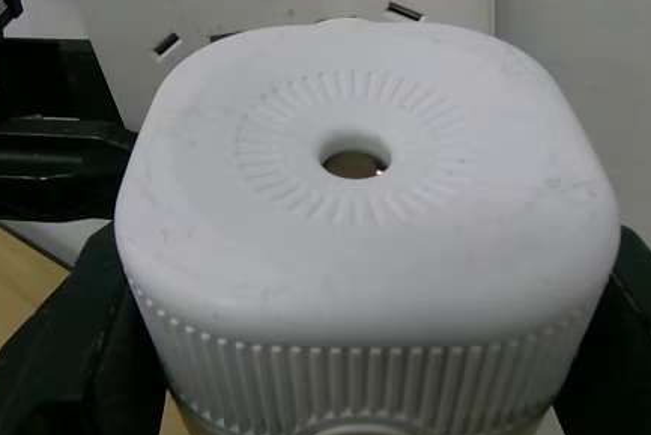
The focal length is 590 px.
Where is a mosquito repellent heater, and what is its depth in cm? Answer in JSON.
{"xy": [367, 232], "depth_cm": 6.2}
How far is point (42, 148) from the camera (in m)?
0.127
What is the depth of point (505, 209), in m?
0.063
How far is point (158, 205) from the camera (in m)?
0.065
